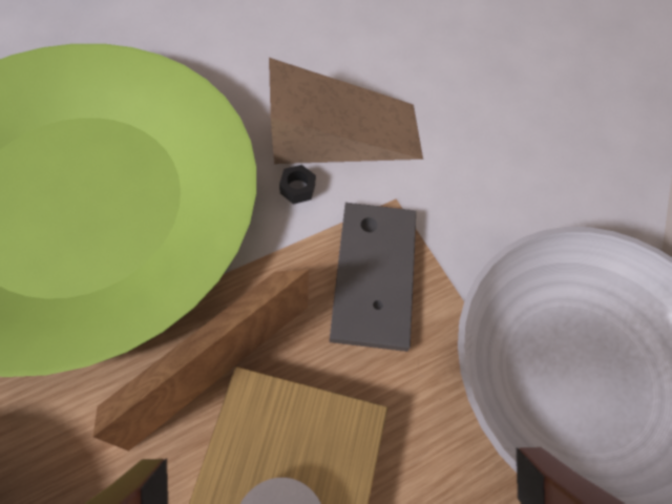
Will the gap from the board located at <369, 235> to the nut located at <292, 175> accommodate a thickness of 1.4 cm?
yep

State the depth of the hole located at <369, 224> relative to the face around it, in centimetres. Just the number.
0.5

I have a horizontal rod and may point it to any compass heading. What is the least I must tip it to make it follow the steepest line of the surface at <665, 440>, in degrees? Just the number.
32

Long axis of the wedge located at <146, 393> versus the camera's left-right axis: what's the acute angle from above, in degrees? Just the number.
42

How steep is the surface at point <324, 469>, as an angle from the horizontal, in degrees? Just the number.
0

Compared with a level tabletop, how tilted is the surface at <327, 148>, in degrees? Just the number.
90

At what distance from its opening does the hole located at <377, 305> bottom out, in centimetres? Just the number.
0.3

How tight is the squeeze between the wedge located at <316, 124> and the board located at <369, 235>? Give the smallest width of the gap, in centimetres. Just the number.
3.4

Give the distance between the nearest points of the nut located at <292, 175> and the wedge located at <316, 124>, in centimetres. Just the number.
0.8

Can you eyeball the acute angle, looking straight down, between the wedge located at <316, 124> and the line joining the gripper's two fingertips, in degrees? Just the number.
3

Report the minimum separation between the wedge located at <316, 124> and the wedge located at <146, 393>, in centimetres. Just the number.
7.2

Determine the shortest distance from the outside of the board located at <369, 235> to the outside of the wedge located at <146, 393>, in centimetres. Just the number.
1.3

